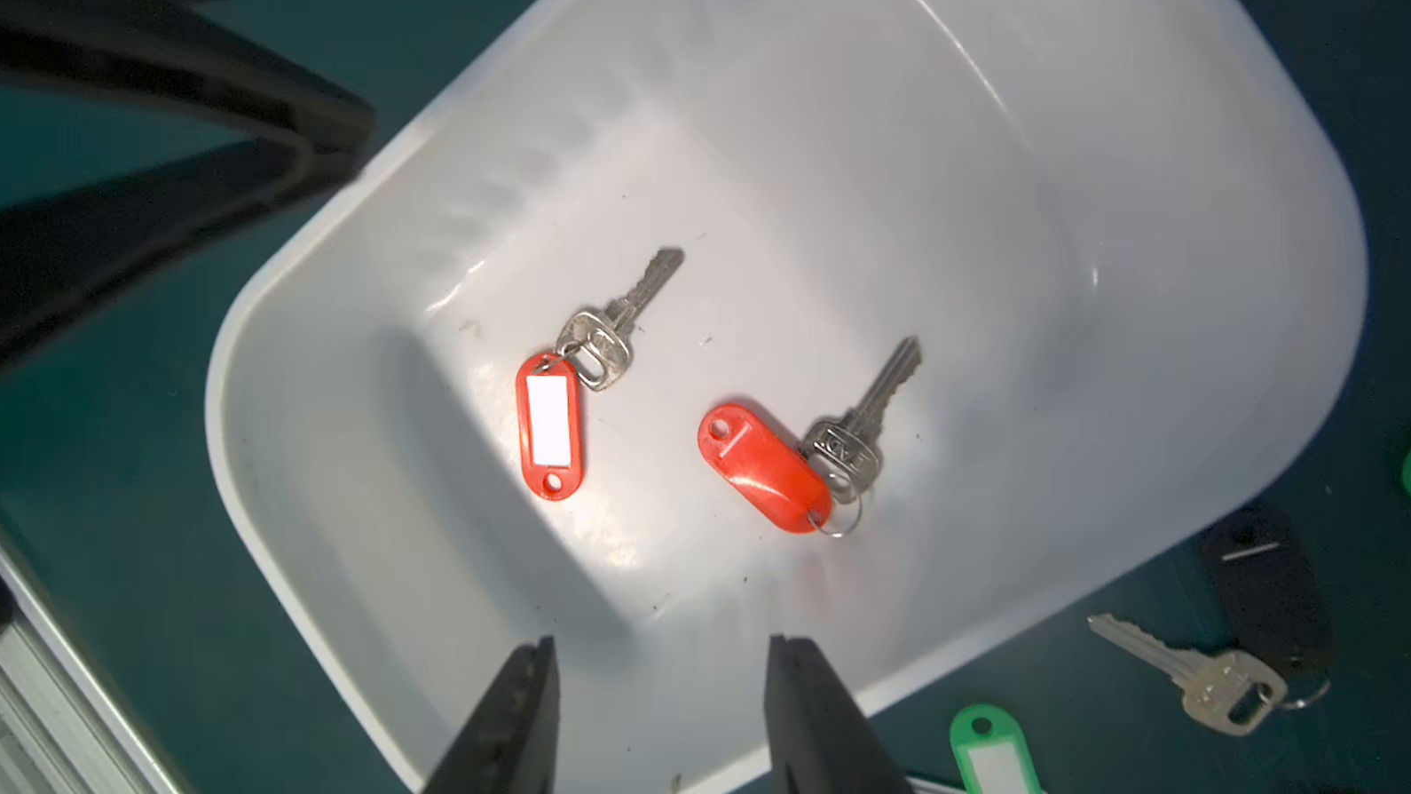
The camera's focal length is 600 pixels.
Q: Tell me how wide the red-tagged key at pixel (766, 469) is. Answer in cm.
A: approx. 2.1 cm
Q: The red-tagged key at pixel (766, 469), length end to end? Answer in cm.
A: approx. 4.9 cm
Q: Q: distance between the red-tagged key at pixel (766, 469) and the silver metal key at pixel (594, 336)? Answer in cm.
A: approx. 6.9 cm
